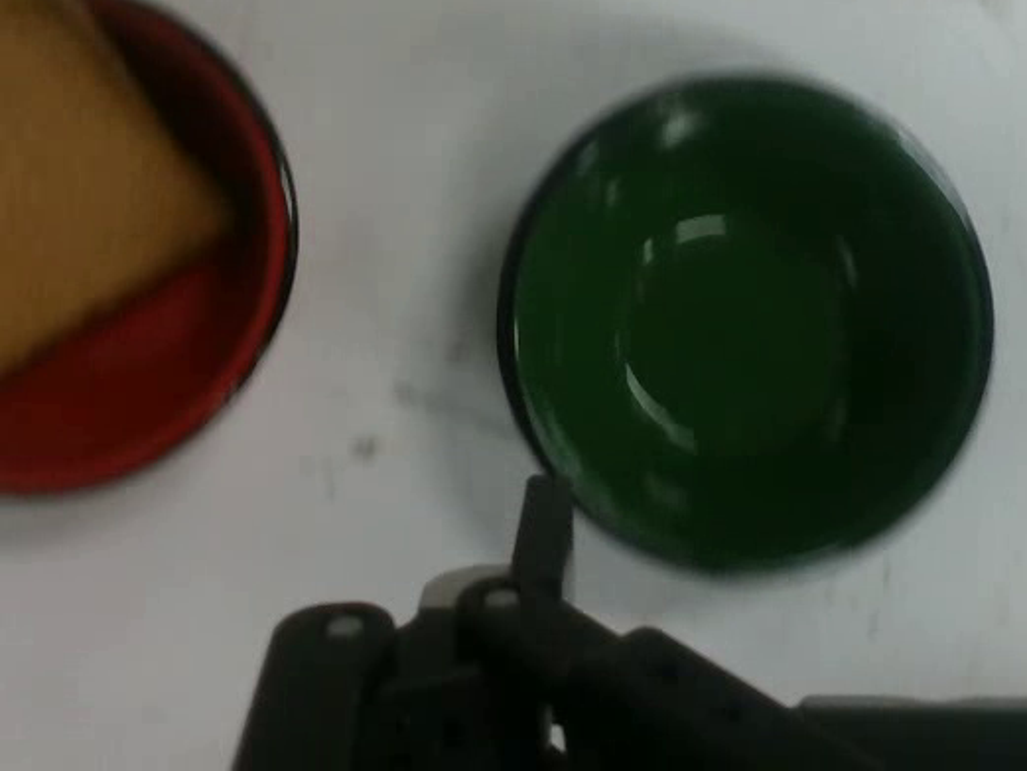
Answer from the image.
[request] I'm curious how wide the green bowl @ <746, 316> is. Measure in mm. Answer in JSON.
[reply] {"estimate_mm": 162}
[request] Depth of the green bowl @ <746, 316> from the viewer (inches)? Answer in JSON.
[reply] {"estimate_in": 17.0}
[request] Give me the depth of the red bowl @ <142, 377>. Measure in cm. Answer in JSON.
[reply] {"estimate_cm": 41.9}
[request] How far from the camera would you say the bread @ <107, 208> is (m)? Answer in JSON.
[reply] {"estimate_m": 0.394}
